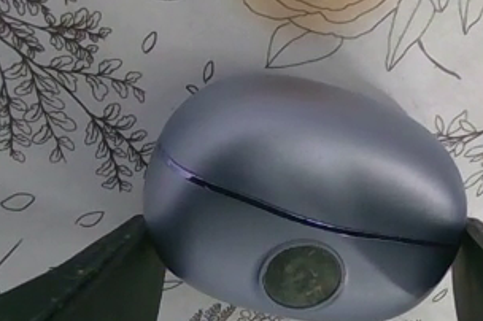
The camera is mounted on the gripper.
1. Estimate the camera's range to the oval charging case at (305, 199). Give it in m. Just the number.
0.121
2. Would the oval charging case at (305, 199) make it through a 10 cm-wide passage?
Yes.
